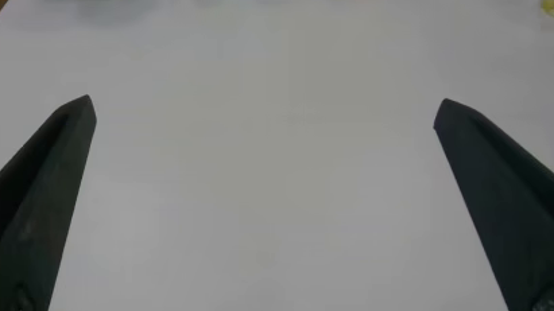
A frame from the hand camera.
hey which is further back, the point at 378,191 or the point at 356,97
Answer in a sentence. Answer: Of the two, the point at 378,191 and the point at 356,97, the farther is the point at 356,97.
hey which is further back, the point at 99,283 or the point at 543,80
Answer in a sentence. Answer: Of the two, the point at 99,283 and the point at 543,80, the farther is the point at 543,80.
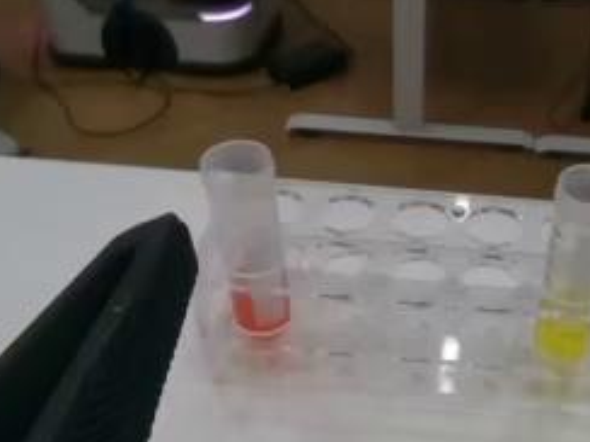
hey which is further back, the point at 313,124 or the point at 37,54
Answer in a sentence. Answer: Of the two, the point at 313,124 and the point at 37,54, the farther is the point at 37,54.
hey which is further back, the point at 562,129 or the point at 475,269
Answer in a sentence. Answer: Of the two, the point at 562,129 and the point at 475,269, the farther is the point at 562,129.
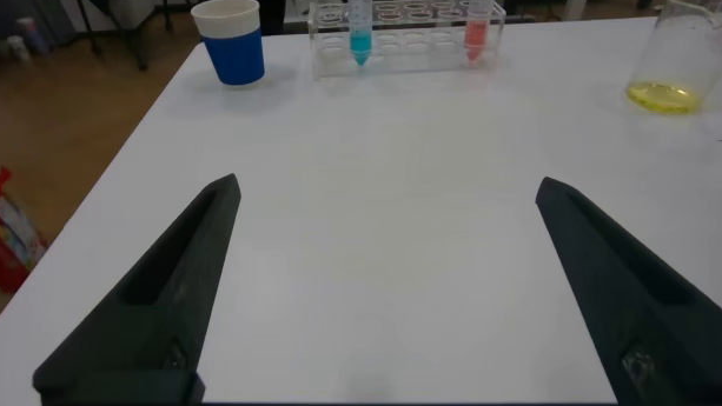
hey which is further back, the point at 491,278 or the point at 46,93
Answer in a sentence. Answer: Of the two, the point at 491,278 and the point at 46,93, the farther is the point at 46,93.
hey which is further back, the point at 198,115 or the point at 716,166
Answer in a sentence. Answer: Of the two, the point at 198,115 and the point at 716,166, the farther is the point at 198,115.
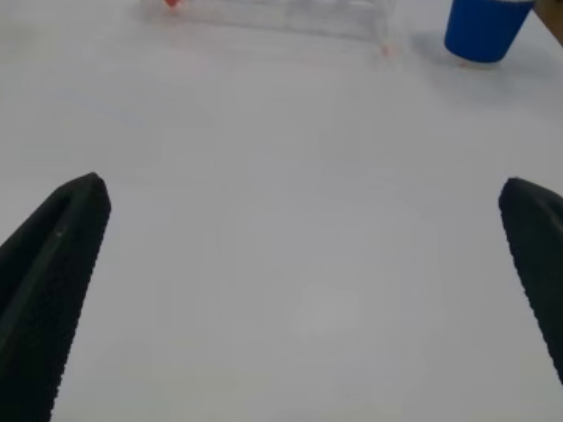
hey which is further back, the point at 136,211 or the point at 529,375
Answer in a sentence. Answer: Of the two, the point at 136,211 and the point at 529,375, the farther is the point at 136,211.
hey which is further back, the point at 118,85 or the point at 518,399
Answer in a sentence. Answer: Of the two, the point at 118,85 and the point at 518,399, the farther is the point at 118,85.
